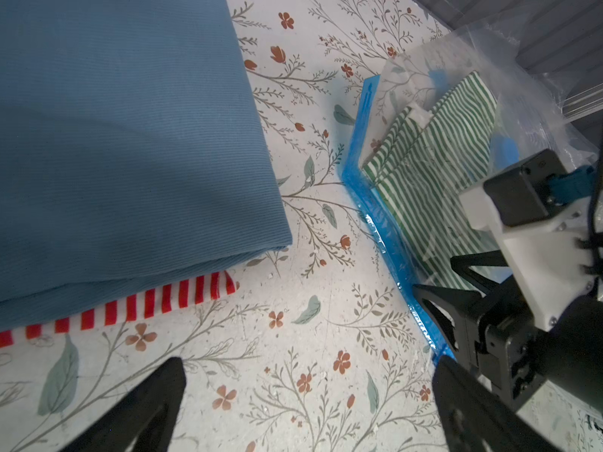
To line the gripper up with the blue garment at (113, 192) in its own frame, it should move 90 mm left and 48 mm up.
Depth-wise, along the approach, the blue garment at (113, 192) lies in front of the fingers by 50 mm.
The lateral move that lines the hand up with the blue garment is 90 mm left.
